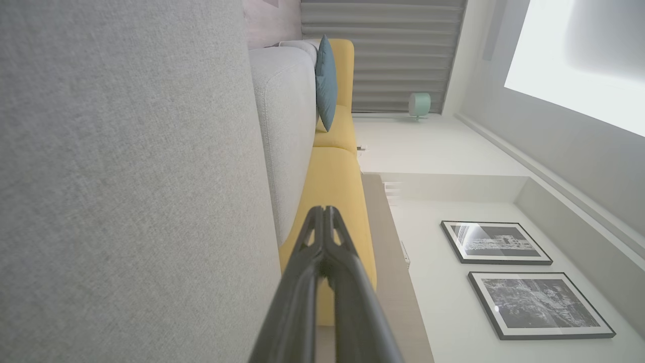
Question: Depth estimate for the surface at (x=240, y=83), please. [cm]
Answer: 31.8 centimeters

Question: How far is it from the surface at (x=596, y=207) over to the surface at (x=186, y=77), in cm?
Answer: 252.2 centimeters

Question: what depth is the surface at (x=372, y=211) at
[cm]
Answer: 164.5 centimeters

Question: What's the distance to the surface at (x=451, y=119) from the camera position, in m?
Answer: 3.526 meters

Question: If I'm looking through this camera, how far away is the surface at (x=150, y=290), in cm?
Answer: 16.9 centimeters

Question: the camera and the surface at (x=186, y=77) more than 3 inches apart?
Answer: Yes

